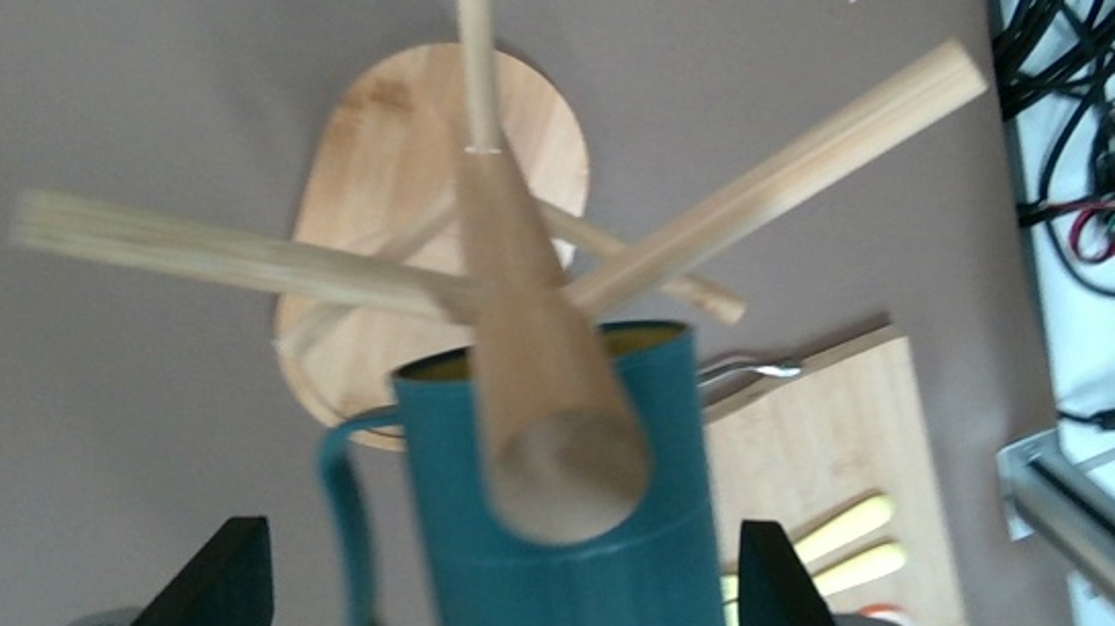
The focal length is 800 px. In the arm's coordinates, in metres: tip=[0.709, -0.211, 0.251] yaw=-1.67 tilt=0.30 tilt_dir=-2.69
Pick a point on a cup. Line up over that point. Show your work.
Cup: pixel (567, 586)
Where the gripper would land: (505, 566)
Error right in the image ≈ 0.008 m
Error up in the image ≈ 0.017 m, after correcting for the viewing angle (in raw pixels, the point is below the landing spot)
Image right, in the arm's axes = (cos(yaw), sin(yaw)) = (cos(-1.67), sin(-1.67)) = (-0.099, -0.995)
Image up, in the arm's axes = (-sin(yaw), cos(yaw)) = (0.995, -0.099)
Move = error right · image right + error up · image up = 0.008 · (-0.099, -0.995) + 0.017 · (0.995, -0.099) = (0.016, -0.010) m
Target = tip + move = (0.709, -0.211) + (0.016, -0.010) = (0.725, -0.221) m
Distance to move = √(0.016² + (-0.010)²) = 0.019 m
Lined up before moving (within 0.02 m)? 0.019 < 0.02, so yes
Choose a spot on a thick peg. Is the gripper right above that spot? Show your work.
Thick peg: pixel (551, 420)
Where the gripper would land: (505, 566)
Error right in the image ≈ 0.005 m
Error up in the image ≈ 0.056 m
Image right, in the arm's axes = (cos(yaw), sin(yaw)) = (cos(-1.67), sin(-1.67)) = (-0.099, -0.995)
Image up, in the arm's axes = (-sin(yaw), cos(yaw)) = (0.995, -0.099)
Move = error right · image right + error up · image up = 0.005 · (-0.099, -0.995) + 0.056 · (0.995, -0.099) = (0.055, -0.011) m
Target = tip + move = (0.709, -0.211) + (0.055, -0.011) = (0.764, -0.222) m
Distance to move = √(0.055² + (-0.011)²) = 0.056 m
Lined up (within 0.02 m)? 0.056 ≥ 0.02, so no
